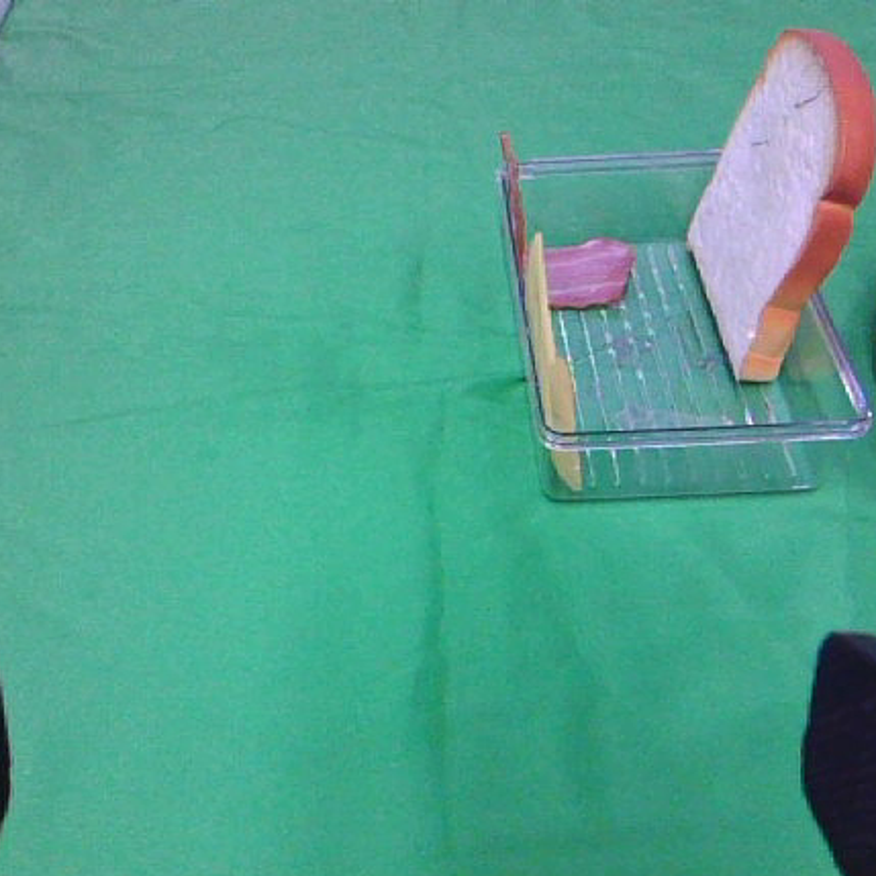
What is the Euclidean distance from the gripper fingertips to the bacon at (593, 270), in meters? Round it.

Something like 0.43 meters.

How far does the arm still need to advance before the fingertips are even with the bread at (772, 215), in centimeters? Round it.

About 35 centimeters.

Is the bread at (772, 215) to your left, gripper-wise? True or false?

false

